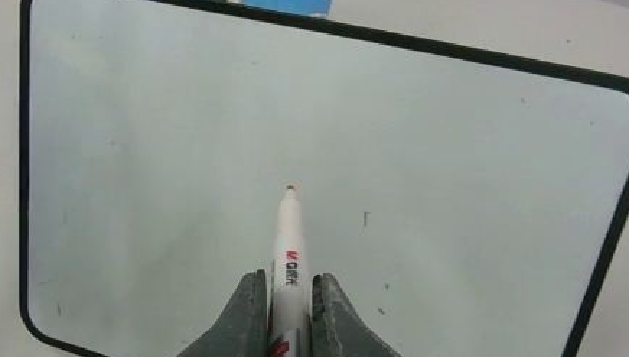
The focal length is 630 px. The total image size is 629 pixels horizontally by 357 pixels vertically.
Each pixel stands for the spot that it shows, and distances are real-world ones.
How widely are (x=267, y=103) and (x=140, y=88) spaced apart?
65 millimetres

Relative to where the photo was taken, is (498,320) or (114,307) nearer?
(498,320)

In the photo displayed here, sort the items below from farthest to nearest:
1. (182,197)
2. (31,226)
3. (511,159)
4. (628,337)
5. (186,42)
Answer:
(628,337)
(31,226)
(182,197)
(186,42)
(511,159)

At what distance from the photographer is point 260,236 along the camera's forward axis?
0.312 meters

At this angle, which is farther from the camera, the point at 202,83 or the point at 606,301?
the point at 606,301

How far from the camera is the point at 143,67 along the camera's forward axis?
0.302 meters

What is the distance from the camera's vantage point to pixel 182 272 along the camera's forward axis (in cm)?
32.8

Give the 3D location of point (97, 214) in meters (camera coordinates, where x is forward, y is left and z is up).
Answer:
(0.328, 0.116, -0.019)

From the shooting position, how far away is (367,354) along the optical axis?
3.66 inches

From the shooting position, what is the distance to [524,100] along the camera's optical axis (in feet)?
0.866

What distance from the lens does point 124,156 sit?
0.316m

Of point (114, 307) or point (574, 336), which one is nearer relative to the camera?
point (574, 336)

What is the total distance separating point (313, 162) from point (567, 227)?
11.6cm

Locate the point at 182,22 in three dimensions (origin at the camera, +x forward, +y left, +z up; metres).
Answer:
(0.292, 0.061, 0.072)

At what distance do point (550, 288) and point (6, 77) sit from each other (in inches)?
18.58

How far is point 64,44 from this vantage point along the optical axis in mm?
305

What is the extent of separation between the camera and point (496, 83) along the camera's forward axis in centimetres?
26.5

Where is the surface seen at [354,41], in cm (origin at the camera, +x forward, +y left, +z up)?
(27.5, -1.7, 5.9)

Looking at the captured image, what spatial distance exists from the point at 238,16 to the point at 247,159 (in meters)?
0.066

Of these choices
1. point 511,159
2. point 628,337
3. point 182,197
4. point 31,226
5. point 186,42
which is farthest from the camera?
point 628,337

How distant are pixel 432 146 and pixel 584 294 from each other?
9.5 cm

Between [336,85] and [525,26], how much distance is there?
1.274ft

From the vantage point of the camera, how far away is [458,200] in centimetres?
28.1
